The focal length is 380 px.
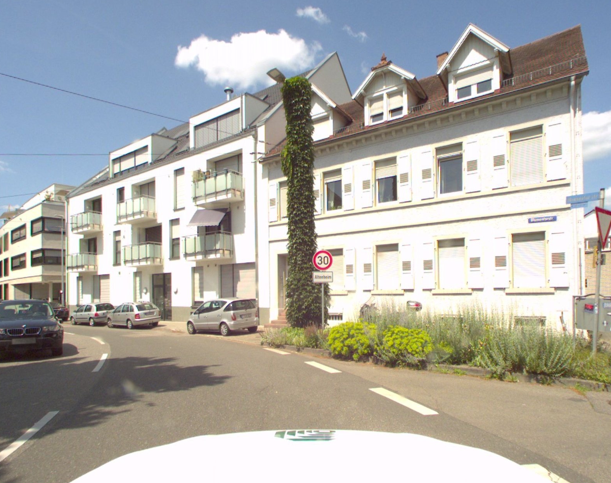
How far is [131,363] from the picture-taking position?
8.59 metres

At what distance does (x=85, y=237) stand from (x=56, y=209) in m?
9.64

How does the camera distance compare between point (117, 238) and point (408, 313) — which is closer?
point (408, 313)

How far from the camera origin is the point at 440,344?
776 centimetres

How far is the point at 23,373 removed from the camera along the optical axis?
785cm

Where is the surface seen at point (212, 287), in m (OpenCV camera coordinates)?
(-5.38, 2.67, 21.46)

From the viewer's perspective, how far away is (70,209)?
105 ft

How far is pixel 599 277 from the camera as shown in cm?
3139

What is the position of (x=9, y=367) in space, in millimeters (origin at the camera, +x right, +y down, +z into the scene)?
(-6982, 2921, 8492)

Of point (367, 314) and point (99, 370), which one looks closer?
point (99, 370)

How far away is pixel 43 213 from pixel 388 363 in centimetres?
3911

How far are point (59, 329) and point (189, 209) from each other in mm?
13583

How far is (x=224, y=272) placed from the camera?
21.3 metres

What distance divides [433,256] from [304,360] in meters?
8.13

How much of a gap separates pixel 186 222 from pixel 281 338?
562 inches

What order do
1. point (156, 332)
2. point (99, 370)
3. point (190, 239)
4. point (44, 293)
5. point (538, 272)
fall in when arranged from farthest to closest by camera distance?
point (44, 293) > point (190, 239) > point (156, 332) > point (538, 272) > point (99, 370)

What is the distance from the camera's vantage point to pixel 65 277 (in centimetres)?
3198

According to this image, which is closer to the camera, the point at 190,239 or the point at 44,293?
the point at 190,239

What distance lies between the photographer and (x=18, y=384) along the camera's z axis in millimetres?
6607

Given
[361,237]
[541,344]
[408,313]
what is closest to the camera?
[541,344]

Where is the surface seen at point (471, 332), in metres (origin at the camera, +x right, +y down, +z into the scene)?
(3.59, 1.95, 8.01)

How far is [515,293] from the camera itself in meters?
13.2

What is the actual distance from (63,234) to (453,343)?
39811 mm
